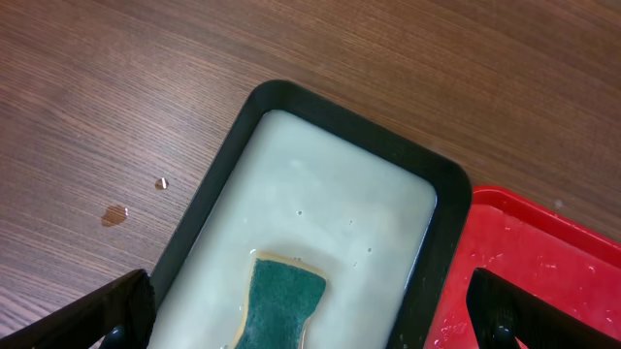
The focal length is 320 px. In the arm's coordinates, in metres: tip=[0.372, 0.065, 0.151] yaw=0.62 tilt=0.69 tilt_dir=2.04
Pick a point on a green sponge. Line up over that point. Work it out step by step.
Green sponge: pixel (287, 284)
Spot straight below the gripper: (285, 262)
Gap right in the picture ≈ 0.002 m
Gap up in the picture ≈ -0.016 m
Picture right, in the arm's axes = (cos(yaw), sin(yaw)) = (cos(0.62), sin(0.62)) = (0.814, 0.581)
Picture up, in the arm's axes = (-sin(yaw), cos(yaw)) = (-0.581, 0.814)
Move = gap right × picture right + gap up × picture up = 0.002 × (0.814, 0.581) + (-0.016) × (-0.581, 0.814) = (0.011, -0.012) m
Goal = tip + move = (0.372, 0.065) + (0.011, -0.012) = (0.383, 0.053) m
Distance to move = √(0.011² + (-0.012)²) = 0.016 m
Lined up already (within 0.02 m)? 0.016 < 0.02, so yes
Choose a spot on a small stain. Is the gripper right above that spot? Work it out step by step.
Small stain: pixel (114, 216)
Spot straight below the gripper: (285, 262)
Gap right in the picture ≈ -0.134 m
Gap up in the picture ≈ 0.034 m
Picture right, in the arm's axes = (cos(yaw), sin(yaw)) = (cos(0.62), sin(0.62)) = (0.814, 0.581)
Picture up, in the arm's axes = (-sin(yaw), cos(yaw)) = (-0.581, 0.814)
Move = gap right × picture right + gap up × picture up = -0.134 × (0.814, 0.581) + 0.034 × (-0.581, 0.814) = (-0.129, -0.050) m
Goal = tip + move = (0.372, 0.065) + (-0.129, -0.050) = (0.243, 0.015) m
Distance to move = √((-0.129)² + (-0.050)²) = 0.138 m
Lined up (within 0.02 m)? 0.138 ≥ 0.02, so no
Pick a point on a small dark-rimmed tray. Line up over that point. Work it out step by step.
Small dark-rimmed tray: pixel (277, 95)
Spot straight below the gripper: (285, 262)
Gap right in the picture ≈ -0.011 m
Gap up in the picture ≈ 0.131 m
Picture right, in the arm's axes = (cos(yaw), sin(yaw)) = (cos(0.62), sin(0.62)) = (0.814, 0.581)
Picture up, in the arm's axes = (-sin(yaw), cos(yaw)) = (-0.581, 0.814)
Move = gap right × picture right + gap up × picture up = -0.011 × (0.814, 0.581) + 0.131 × (-0.581, 0.814) = (-0.085, 0.100) m
Goal = tip + move = (0.372, 0.065) + (-0.085, 0.100) = (0.287, 0.165) m
Distance to move = √((-0.085)² + 0.100²) = 0.131 m
Lined up already (within 0.02 m)? 0.131 ≥ 0.02, so no
